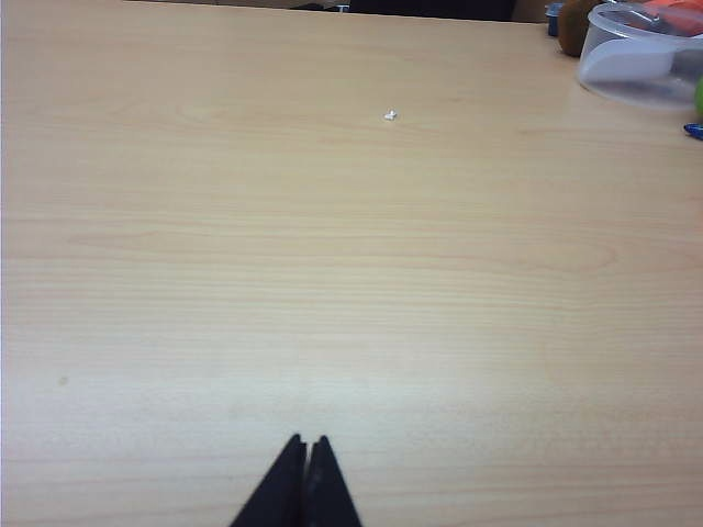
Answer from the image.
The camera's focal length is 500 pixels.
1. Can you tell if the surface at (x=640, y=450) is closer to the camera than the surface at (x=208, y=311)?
Yes
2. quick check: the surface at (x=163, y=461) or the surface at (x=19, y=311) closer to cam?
The surface at (x=163, y=461)
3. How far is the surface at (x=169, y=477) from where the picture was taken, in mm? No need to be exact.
204 millimetres
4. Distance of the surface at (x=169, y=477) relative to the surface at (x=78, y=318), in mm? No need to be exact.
112 millimetres
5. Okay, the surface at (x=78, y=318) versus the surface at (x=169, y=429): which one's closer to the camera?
The surface at (x=169, y=429)
